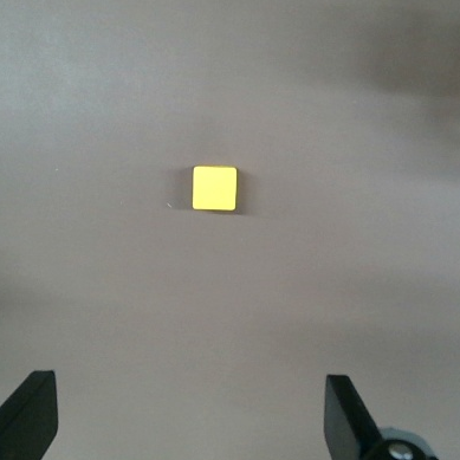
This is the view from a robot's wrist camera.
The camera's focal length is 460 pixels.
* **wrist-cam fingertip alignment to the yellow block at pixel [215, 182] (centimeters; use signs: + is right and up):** (0.3, 5.9)
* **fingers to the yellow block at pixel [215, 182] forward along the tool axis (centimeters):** 37.4
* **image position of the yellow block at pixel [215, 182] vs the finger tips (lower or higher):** higher
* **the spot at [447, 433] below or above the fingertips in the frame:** below
